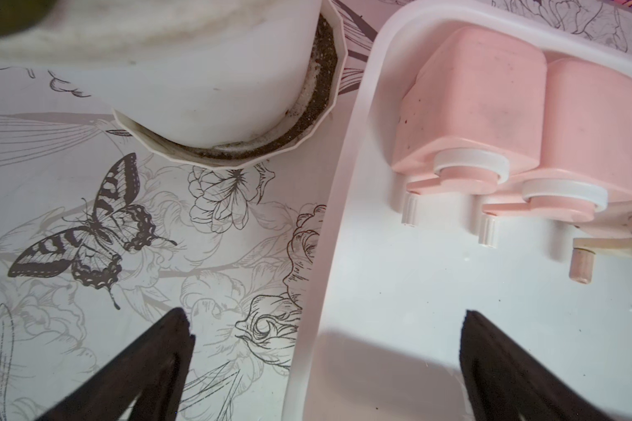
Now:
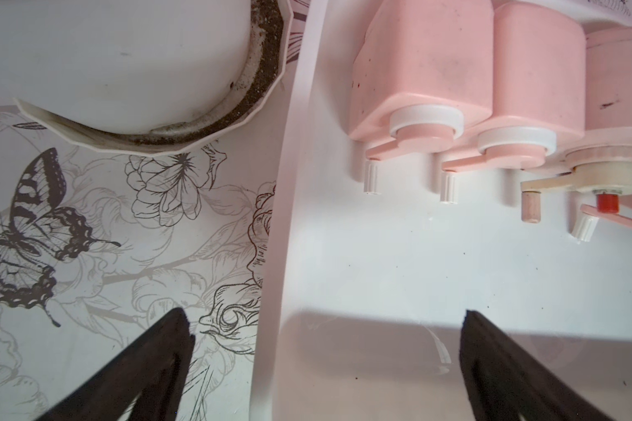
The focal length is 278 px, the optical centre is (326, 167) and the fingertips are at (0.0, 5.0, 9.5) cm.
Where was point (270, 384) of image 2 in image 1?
[301, 395]
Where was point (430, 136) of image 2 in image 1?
[474, 179]
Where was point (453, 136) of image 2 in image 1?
[497, 181]
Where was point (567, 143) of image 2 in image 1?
[622, 203]
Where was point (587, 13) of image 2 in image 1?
out of view
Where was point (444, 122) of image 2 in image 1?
[490, 167]
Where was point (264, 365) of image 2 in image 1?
[299, 375]
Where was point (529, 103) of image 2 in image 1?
[579, 158]
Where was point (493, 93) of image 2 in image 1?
[541, 145]
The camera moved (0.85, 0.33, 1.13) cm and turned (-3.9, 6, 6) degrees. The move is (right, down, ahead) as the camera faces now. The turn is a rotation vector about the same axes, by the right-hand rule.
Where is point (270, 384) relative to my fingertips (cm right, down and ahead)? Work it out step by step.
In image 1: (301, 395)
Lens distortion: small, but non-square pixels can throw off triangulation
Depth by eye ≈ 10.0 cm
Right of the camera ≈ -2.0 cm
Down from the camera ≈ 7.3 cm
Offset = (right, down, depth) − fingertips = (-2.0, 7.3, 10.0) − (0.0, 5.0, 9.5) = (-2.0, 2.3, 0.5) cm
Is that point where the fingertips would close? no
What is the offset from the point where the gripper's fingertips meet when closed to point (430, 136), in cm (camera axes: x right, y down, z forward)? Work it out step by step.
In image 1: (474, 179)
Lens distortion: small, but non-square pixels can throw off triangulation
Depth by eye ≈ 13.3 cm
Right of the camera = (x − centre x) × depth / focal length = (430 − 326) × 13.3 / 278 = 5.0 cm
Down from the camera = (y − centre y) × depth / focal length = (136 − 167) × 13.3 / 278 = -1.5 cm
Offset = (right, down, depth) − fingertips = (5.0, -1.5, 13.3) − (0.0, 5.0, 9.5) = (5.0, -6.5, 3.8) cm
Is that point where the fingertips would close? no
